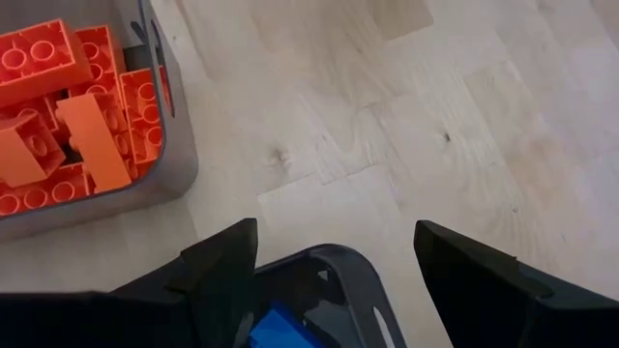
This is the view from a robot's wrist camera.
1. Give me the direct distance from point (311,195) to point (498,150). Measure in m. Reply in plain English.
distance from point (311,195) to point (498,150) is roughly 0.150 m
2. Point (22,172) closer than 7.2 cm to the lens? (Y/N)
N
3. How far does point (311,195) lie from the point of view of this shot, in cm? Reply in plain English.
Point (311,195) is at a depth of 22.7 cm.
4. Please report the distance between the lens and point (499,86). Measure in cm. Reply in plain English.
Seen from the camera, point (499,86) lies at a depth of 25.4 cm.
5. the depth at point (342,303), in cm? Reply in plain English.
The camera sees point (342,303) at a depth of 21.5 cm.
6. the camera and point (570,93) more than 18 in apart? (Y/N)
N
